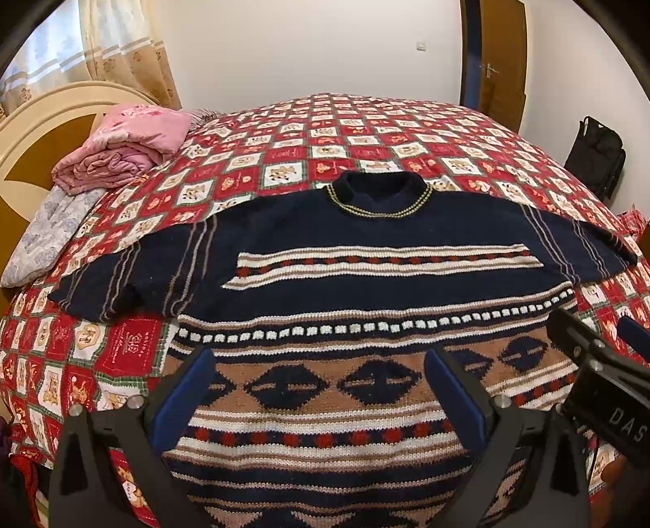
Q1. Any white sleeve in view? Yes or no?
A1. No

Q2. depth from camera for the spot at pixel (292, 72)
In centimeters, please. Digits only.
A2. 152.9

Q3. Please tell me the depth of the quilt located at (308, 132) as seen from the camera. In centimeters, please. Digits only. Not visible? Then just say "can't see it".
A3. 66.2

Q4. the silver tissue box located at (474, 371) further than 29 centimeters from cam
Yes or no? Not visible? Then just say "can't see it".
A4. can't see it

